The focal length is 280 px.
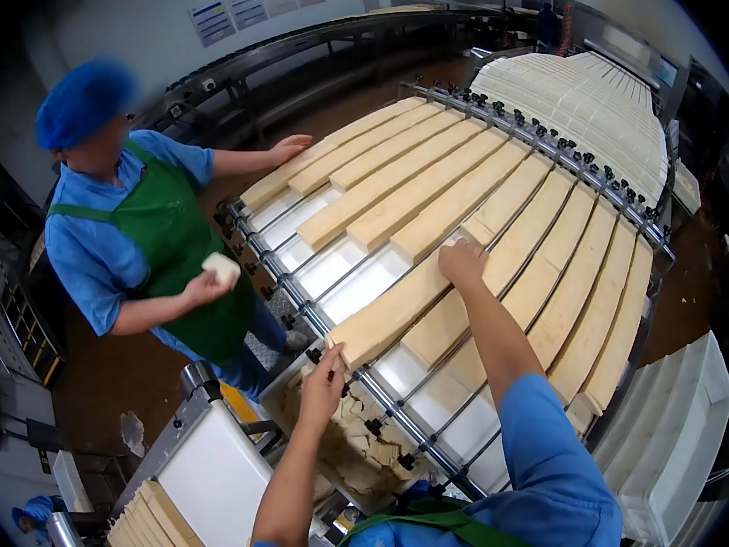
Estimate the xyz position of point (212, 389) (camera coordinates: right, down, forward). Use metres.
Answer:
(-0.404, 0.306, 0.621)

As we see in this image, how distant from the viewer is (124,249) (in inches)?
17.64

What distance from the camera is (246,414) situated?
131.2cm

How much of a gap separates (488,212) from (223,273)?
65.5 cm

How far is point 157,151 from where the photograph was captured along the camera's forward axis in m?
0.55

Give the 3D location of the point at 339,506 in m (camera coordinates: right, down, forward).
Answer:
(-0.090, 0.915, 0.815)

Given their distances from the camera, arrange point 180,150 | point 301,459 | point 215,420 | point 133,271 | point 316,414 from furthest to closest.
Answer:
point 180,150 → point 215,420 → point 133,271 → point 316,414 → point 301,459

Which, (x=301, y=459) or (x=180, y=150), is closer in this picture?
(x=301, y=459)

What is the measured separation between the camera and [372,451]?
2.690 feet

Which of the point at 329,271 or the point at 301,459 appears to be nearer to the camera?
the point at 301,459

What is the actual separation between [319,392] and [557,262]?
57.2cm

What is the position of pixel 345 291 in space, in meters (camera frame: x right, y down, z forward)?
(-0.044, 0.040, 0.632)

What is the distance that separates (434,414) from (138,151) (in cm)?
92.0

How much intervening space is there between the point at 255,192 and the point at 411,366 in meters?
0.67

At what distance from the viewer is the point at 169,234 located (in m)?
0.55

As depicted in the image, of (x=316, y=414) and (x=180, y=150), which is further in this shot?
(x=180, y=150)

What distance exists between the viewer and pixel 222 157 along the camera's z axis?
73.7 cm

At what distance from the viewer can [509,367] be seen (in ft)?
1.11

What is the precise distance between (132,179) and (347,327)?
616mm

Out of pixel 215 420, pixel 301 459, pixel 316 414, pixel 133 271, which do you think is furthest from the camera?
pixel 215 420

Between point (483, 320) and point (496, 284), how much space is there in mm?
160

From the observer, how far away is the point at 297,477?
31.4cm

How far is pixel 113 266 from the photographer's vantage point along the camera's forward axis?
0.43 m
